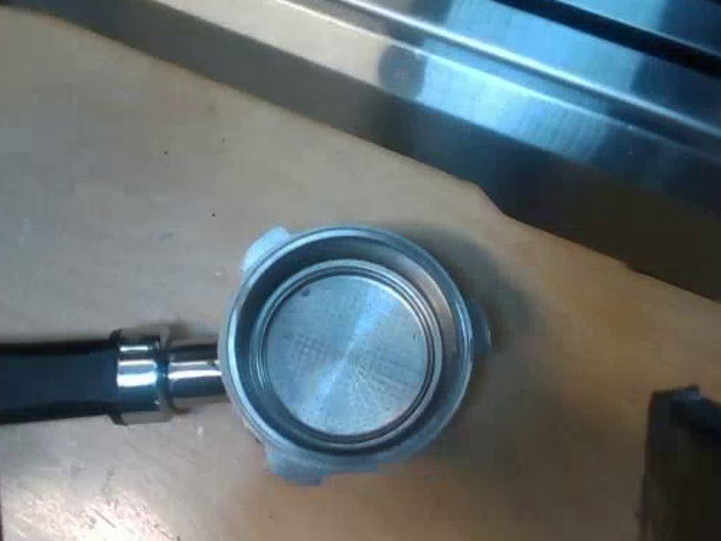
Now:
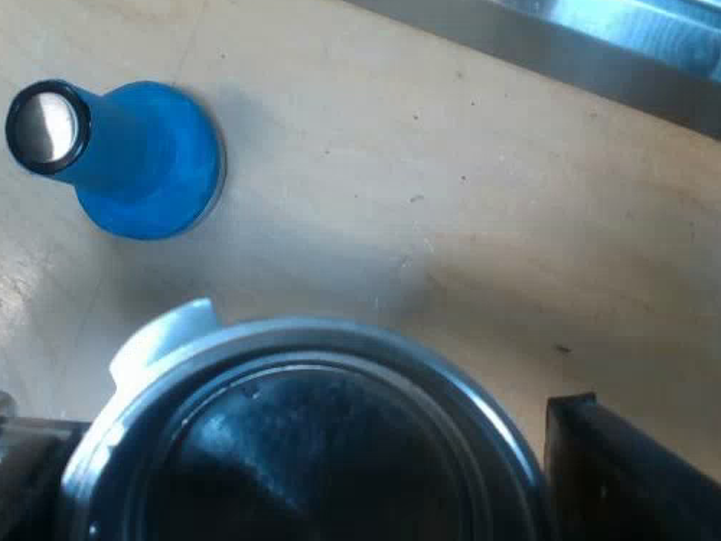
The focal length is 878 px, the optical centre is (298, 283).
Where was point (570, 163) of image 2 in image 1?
[317, 200]
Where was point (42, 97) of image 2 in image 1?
out of view
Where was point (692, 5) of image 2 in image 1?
[396, 23]
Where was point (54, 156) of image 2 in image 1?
out of view
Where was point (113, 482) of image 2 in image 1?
on the gripper
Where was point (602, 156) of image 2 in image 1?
[348, 193]
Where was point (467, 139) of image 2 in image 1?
[217, 174]
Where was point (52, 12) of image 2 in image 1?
out of view
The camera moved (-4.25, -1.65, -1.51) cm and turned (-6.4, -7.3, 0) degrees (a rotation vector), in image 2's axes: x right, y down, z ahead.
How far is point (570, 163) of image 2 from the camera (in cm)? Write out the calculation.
In image 1: (317, 200)
Lens distortion: small
Corrected for the turn = (317, 200) rotated by (6.4, 7.3, 0) degrees = (431, 98)
Parallax in x = 431 − 570 = -139 px
Pixels from centre = 431 − 298 = 133 px
Depth = (focal length × move right − pixels from centre × move ahead) / parallax = (878 × (-4.25) − 133 × (-1.51)) / (-139) = (-3731.5 − (-200.83)) / (-139) = -3530.67 / (-139) = 25.4 cm
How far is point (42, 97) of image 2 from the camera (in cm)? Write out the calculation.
In image 1: out of view, so can't triangulate
Depth by eye ≈ 22.7 cm
